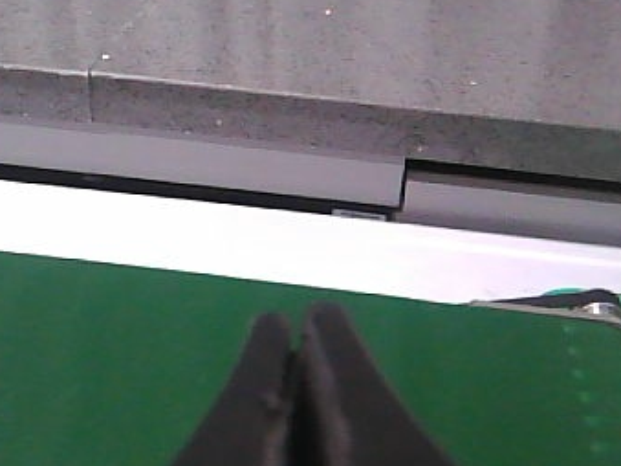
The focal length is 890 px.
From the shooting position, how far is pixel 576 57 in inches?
25.90

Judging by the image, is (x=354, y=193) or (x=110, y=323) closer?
(x=110, y=323)

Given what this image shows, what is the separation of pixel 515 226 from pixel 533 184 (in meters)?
0.034

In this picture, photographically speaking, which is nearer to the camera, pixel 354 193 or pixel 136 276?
pixel 136 276

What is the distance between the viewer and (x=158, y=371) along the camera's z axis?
0.407m

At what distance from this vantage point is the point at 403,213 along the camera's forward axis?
636 mm

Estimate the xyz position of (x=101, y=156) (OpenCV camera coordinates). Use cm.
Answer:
(-14.8, -5.4, 63.3)

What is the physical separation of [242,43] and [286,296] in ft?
0.846

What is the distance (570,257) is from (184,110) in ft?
0.907

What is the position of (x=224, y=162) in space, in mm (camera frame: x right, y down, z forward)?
(-60, -49, 625)

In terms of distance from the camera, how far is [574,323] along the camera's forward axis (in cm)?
44.9

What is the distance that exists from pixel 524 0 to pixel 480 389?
1.467 feet

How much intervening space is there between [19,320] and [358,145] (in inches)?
10.06

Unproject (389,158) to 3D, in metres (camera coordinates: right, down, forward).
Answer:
(0.054, -0.051, 0.611)

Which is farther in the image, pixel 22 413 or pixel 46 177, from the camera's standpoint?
pixel 46 177

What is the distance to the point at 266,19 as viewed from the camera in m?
0.682

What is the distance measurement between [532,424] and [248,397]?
0.326 meters

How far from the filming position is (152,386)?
1.312 ft

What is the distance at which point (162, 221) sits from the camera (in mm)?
623

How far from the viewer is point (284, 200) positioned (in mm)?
641

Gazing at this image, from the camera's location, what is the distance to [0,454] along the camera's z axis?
367mm
